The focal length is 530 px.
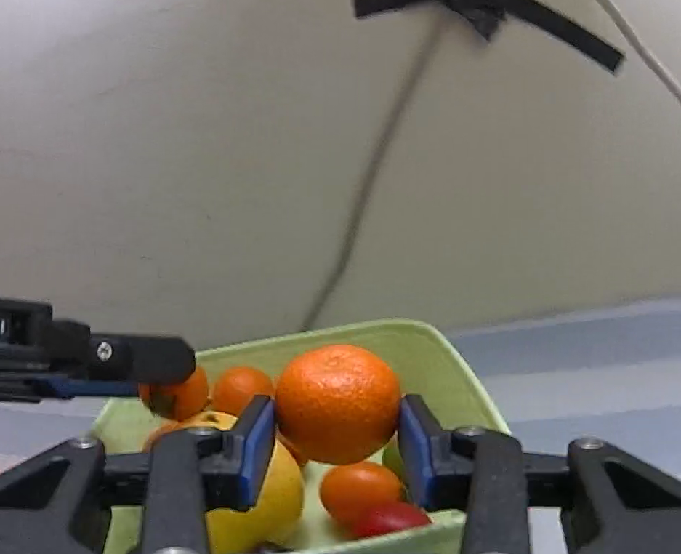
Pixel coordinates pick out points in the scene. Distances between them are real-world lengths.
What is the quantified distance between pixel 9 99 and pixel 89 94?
105 mm

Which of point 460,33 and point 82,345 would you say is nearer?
point 82,345

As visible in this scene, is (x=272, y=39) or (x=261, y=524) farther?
(x=272, y=39)

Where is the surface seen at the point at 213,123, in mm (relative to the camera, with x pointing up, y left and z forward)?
(121, 100, 412)

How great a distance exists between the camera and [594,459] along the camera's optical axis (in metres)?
0.084

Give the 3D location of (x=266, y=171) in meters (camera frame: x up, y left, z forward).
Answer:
(0.082, 0.057, 0.415)

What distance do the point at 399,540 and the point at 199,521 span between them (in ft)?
0.319

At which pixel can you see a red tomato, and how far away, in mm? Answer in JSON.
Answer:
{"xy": [392, 519], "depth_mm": 180}

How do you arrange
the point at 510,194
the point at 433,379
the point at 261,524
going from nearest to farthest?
the point at 261,524 < the point at 433,379 < the point at 510,194

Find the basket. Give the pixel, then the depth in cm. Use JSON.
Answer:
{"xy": [456, 366], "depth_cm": 23.4}

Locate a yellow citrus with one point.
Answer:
(260, 504)

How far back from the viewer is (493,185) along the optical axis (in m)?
0.383

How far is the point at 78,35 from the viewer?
0.408 m

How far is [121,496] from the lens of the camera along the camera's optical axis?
87mm

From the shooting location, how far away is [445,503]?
0.097 m

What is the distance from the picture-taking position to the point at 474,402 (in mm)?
206

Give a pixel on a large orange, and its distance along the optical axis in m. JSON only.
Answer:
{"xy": [338, 404], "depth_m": 0.135}

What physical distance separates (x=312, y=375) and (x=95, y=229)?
15.70 inches

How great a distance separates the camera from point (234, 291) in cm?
45.5

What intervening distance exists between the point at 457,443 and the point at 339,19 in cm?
34.4

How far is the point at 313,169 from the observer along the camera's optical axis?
1.339 feet
